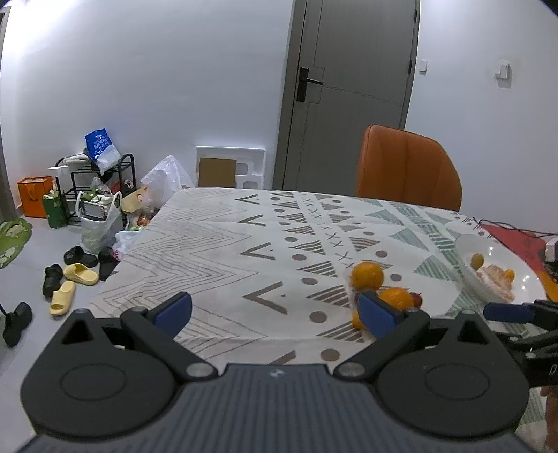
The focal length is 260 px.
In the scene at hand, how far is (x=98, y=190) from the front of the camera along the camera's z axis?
4.547 ft

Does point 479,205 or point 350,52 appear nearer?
point 479,205

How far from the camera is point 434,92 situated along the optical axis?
3.989ft

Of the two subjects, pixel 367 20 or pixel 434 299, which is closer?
pixel 434 299

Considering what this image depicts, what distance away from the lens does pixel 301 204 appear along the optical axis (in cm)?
48.3

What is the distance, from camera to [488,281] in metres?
0.288

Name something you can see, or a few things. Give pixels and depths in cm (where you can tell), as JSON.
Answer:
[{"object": "orange chair", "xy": [406, 167], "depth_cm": 81.0}, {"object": "plate", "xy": [467, 258]}]

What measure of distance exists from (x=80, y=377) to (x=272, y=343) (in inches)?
7.39

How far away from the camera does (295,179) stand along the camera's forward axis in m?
1.767

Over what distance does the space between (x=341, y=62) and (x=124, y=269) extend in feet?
5.563

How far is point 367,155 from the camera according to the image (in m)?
0.705

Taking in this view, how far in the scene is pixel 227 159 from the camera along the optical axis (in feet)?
5.304

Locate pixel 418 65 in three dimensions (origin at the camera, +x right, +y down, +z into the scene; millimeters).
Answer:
(984, -1164, 1322)

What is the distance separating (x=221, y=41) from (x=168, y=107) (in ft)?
1.792

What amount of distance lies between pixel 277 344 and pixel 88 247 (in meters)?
1.637

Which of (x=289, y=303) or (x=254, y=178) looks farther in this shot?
(x=254, y=178)

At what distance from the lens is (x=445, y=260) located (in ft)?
1.181

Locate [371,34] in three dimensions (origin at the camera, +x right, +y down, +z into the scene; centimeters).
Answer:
(63.0, -132.1, 126.4)
